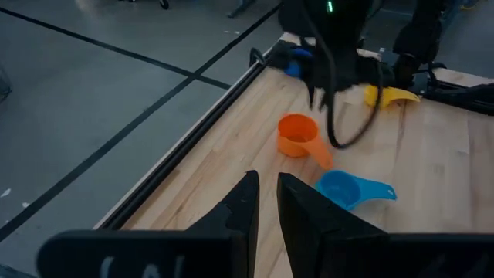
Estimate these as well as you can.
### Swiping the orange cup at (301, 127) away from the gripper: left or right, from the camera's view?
Right.

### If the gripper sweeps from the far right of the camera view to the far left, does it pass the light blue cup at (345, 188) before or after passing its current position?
Before.

